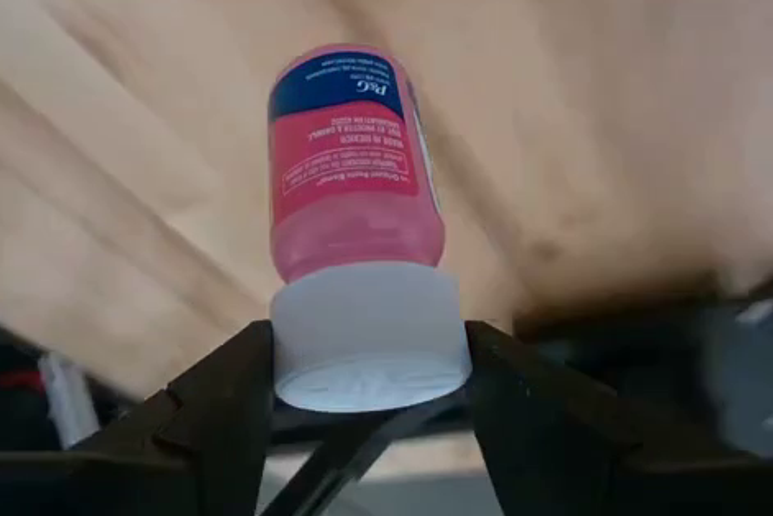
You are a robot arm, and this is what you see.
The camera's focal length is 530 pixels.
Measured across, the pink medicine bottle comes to 3 cm.
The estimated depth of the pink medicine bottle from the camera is 9 cm.
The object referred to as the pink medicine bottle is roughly 8 cm long.
